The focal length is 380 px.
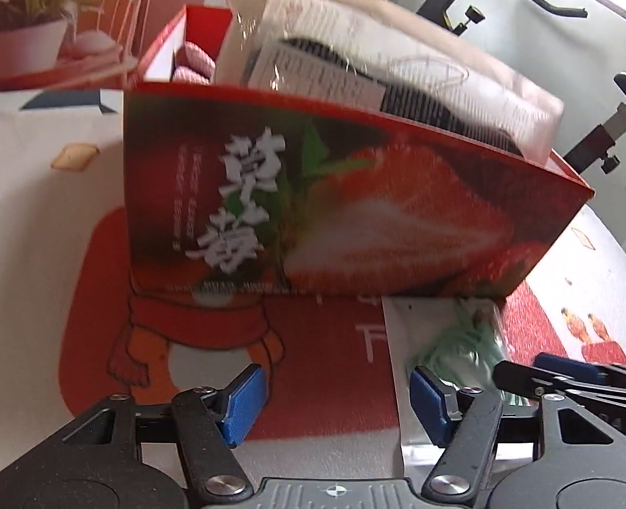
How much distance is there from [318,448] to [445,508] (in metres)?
0.144

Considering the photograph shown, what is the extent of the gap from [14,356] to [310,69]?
223 mm

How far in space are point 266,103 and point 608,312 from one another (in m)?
0.451

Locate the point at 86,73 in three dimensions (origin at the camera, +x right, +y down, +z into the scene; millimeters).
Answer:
(-408, -329, 538)

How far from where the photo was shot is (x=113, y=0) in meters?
0.474

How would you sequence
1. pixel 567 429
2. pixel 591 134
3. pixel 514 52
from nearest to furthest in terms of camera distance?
pixel 567 429
pixel 591 134
pixel 514 52

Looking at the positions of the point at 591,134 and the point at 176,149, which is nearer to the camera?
the point at 176,149

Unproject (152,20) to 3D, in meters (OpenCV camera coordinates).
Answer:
(-0.298, -0.432, 0.556)

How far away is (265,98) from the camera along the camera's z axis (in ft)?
0.490

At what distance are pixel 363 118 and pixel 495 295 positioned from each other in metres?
0.215

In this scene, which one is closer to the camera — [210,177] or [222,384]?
[210,177]

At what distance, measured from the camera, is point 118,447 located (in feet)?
0.212

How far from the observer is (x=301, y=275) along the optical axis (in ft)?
0.767

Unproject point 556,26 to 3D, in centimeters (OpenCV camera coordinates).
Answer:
(74.1, -73.7, 85.0)

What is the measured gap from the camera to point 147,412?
8.7 cm

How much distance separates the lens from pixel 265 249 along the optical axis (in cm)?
21.1

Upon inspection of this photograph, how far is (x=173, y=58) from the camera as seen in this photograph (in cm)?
23.4

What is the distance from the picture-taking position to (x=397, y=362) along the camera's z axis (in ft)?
0.764

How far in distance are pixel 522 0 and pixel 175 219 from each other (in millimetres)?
1318

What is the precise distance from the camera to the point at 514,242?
9.88 inches

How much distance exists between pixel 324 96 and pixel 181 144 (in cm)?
7.6

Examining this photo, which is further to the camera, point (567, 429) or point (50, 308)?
point (50, 308)

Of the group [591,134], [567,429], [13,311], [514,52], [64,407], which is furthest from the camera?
[514,52]
